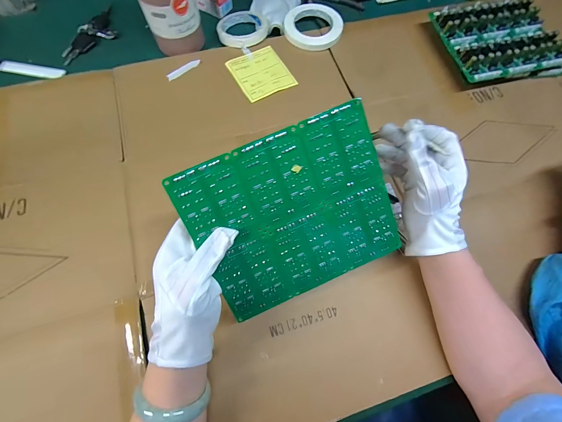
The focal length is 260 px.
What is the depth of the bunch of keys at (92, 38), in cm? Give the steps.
Opposite edges: (63, 64), (117, 33)
Physical size ≈ 12.1 cm
Apparent size = √((117 - 63)² + (64 - 33)²) = 62 px
Depth = focal length · physical size / apparent size = 260 · 12.1 / 62 = 50.7 cm
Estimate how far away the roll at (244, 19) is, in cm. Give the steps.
Opposite edges: (216, 29), (269, 29)
Physical size ≈ 10.3 cm
Apparent size = 269 - 216 = 53 px
Depth = focal length · physical size / apparent size = 260 · 10.3 / 53 = 50.5 cm
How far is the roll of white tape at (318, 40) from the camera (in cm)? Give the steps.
Opposite edges: (283, 26), (343, 26)
Physical size ≈ 11.9 cm
Apparent size = 343 - 283 = 60 px
Depth = focal length · physical size / apparent size = 260 · 11.9 / 60 = 51.6 cm
